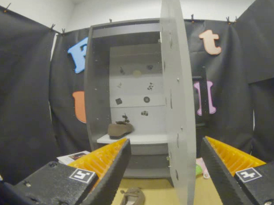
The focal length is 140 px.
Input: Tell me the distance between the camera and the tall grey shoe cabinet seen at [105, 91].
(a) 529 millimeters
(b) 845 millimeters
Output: b
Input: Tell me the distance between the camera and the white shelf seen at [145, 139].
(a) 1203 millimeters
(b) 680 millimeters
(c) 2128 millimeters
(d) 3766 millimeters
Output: b
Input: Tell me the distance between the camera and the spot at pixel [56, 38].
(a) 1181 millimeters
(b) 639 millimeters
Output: a
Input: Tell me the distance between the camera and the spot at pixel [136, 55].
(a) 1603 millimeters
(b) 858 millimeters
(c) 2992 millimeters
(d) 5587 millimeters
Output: b
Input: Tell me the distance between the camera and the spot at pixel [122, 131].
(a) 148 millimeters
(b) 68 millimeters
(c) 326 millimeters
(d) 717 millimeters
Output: d
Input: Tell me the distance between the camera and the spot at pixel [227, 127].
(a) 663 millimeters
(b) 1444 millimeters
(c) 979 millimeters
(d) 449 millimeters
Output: c
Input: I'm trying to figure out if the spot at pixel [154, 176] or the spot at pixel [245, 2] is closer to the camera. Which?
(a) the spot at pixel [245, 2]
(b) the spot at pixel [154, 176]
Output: b
